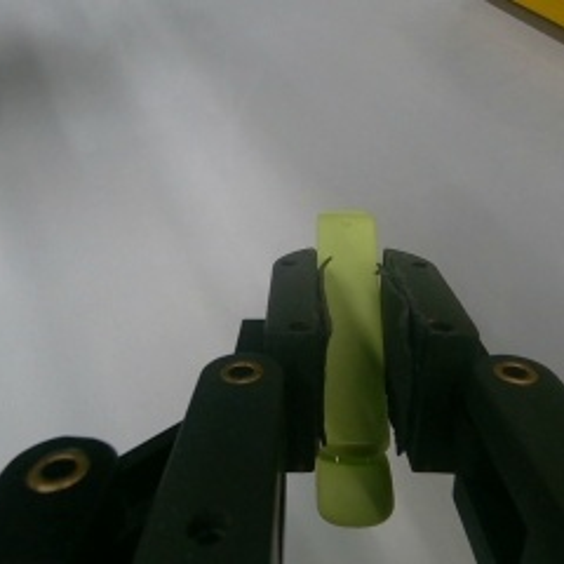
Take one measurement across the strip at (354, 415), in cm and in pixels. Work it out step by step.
True span ≈ 6.1 cm
Edges: (354, 212), (354, 527)
Span in the image = 527 - 212 = 315 px
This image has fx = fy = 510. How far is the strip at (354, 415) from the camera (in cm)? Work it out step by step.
Distance from the camera = focal length × true span / span in the image = 510 × 6.1 / 315 = 9.9 cm
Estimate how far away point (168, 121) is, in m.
0.228
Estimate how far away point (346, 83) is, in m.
0.230
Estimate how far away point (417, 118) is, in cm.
21.2
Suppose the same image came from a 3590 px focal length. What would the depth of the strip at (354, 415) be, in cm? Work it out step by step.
Distance from the camera = focal length × true span / span in the image = 3590 × 6.1 / 315 = 69.5 cm
